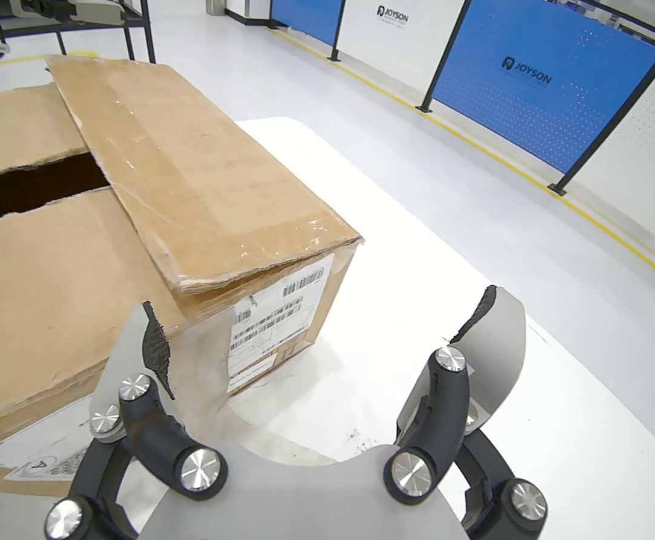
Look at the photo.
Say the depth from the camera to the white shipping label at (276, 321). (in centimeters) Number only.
20.6

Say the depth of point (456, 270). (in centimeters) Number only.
43.8

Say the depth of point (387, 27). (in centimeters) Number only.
275.5

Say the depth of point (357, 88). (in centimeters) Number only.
282.9

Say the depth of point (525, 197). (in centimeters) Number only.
208.7

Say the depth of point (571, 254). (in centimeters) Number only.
174.4

